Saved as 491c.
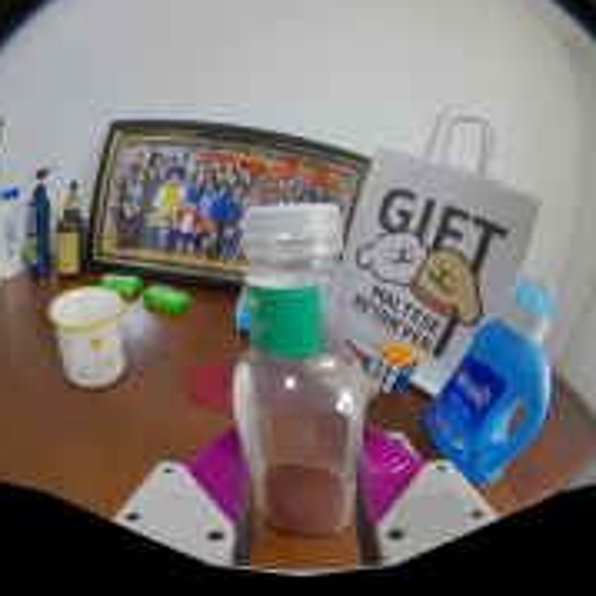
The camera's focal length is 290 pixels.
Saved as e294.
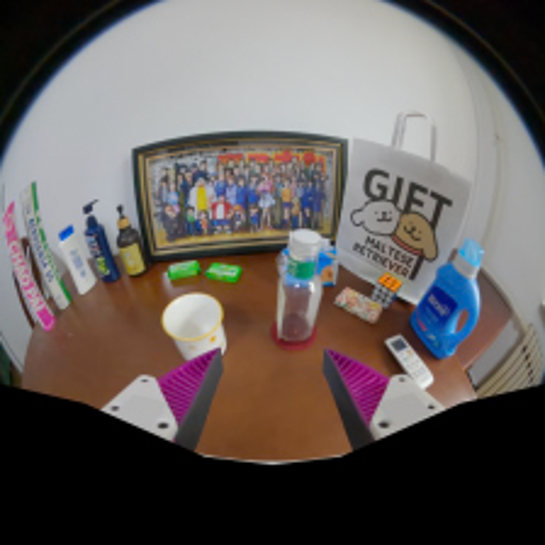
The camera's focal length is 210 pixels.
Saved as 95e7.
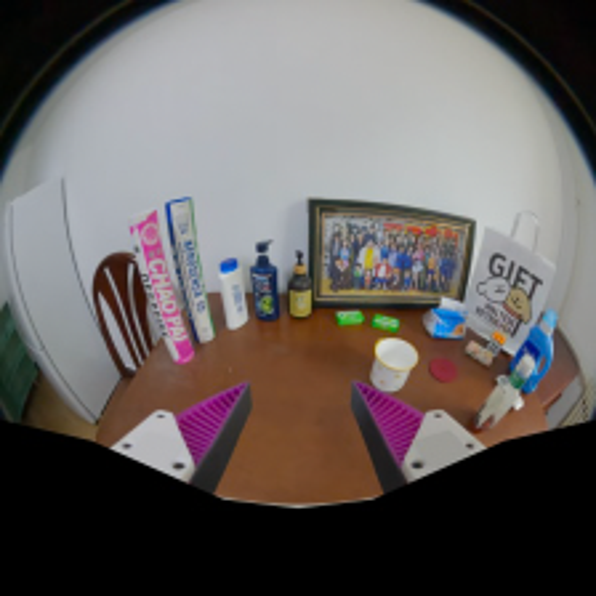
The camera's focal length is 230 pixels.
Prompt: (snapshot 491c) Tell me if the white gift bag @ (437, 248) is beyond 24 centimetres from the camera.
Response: yep

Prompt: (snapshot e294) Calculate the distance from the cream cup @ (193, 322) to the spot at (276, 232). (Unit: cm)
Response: about 35.3 centimetres

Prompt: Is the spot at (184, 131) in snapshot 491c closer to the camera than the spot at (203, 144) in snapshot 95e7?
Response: yep

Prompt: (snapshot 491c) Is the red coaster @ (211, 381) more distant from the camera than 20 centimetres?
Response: yep

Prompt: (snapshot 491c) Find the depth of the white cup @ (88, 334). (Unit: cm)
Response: about 23.3 centimetres

